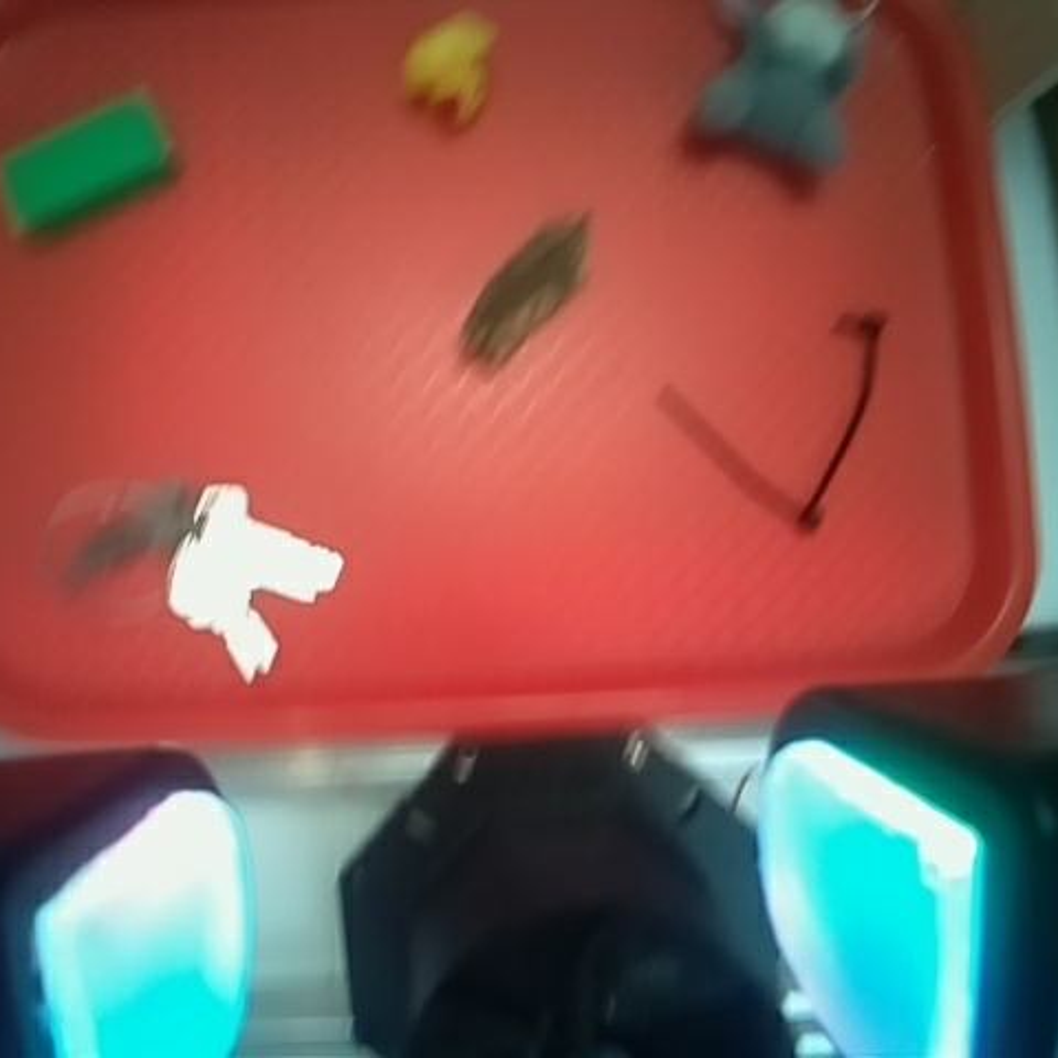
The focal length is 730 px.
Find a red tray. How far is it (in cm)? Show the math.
Location: (563, 567)
Edge pixels: (467, 131), (467, 730)
Size in pixels = 730 - 131 = 599 px
Real size ≈ 22.2 cm
Distance from the camera = focal length × real size / size in pixels = 730 × 22.2 / 599 = 27.1 cm
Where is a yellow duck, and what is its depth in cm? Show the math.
Location: (446, 71)
Edge pixels: (414, 43), (486, 78)
Size in pixels = √((486 - 414)² + (78 - 43)²) = 80 px
Real size ≈ 3.0 cm
Distance from the camera = focal length × real size / size in pixels = 730 × 3.0 / 80 = 27.4 cm
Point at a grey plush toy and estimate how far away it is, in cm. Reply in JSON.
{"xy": [779, 93], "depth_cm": 24.2}
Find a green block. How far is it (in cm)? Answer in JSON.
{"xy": [109, 155], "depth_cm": 25.2}
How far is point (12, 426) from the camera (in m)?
0.26
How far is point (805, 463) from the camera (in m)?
0.28
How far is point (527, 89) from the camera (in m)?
0.27
